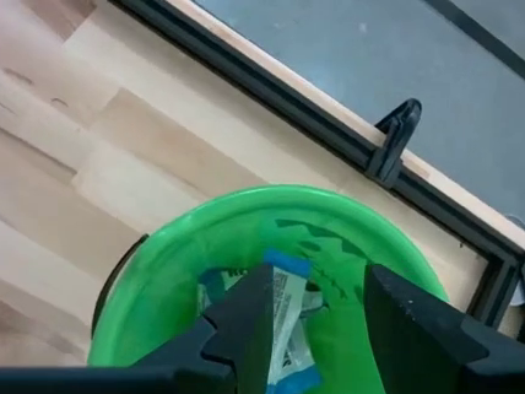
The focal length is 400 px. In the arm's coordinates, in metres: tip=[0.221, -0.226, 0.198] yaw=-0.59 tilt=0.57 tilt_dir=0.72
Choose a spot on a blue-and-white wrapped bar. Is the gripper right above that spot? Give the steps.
Blue-and-white wrapped bar: at (287, 322)
Spot straight below the gripper: (261, 292)
Gap right in the picture ≈ 0.011 m
Gap up in the picture ≈ -0.018 m
Picture right, in the arm's axes = (cos(yaw), sin(yaw)) = (cos(-0.59), sin(-0.59)) = (0.831, -0.556)
Picture up, in the arm's axes = (-sin(yaw), cos(yaw)) = (0.556, 0.831)
Move = gap right · picture right + gap up · picture up = 0.011 · (0.831, -0.556) + (-0.018) · (0.556, 0.831) = (-0.001, -0.021) m
Goal = tip + move = (0.221, -0.226) + (-0.001, -0.021) = (0.220, -0.247) m
Length of the move = √((-0.001)² + (-0.021)²) = 0.021 m
Lined up (within 0.02 m)? 0.021 ≥ 0.02, so no
